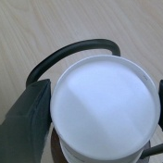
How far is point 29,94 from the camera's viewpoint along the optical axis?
0.087 meters

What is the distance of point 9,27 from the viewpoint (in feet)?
1.003

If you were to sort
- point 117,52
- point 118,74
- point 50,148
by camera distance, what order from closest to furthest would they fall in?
point 118,74, point 117,52, point 50,148

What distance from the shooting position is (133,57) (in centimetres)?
26.9

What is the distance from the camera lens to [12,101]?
257 millimetres

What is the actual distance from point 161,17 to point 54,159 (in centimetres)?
24.4

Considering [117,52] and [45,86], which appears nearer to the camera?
[45,86]

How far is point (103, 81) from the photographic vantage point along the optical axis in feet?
0.306

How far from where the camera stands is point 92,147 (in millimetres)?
79

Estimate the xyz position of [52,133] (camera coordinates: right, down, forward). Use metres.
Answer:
(-0.032, 0.058, 0.224)

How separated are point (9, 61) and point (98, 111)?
0.226 metres

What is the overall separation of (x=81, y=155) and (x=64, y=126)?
0.013m

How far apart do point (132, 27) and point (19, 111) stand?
0.253 metres

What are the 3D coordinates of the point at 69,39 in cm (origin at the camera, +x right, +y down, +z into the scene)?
(-1.6, -6.0, 28.9)

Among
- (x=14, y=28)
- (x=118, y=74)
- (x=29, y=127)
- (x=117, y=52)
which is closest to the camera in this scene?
(x=29, y=127)

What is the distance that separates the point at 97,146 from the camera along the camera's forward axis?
0.079 meters

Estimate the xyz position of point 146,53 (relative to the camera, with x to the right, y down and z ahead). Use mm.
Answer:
(88, -38, 270)

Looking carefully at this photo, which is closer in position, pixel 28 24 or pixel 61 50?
pixel 61 50

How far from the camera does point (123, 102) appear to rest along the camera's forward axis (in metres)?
0.087

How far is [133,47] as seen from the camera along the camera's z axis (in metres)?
0.275

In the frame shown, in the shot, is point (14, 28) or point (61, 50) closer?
point (61, 50)

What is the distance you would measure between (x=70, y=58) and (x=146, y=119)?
202 mm

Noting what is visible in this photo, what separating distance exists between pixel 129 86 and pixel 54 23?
0.777ft
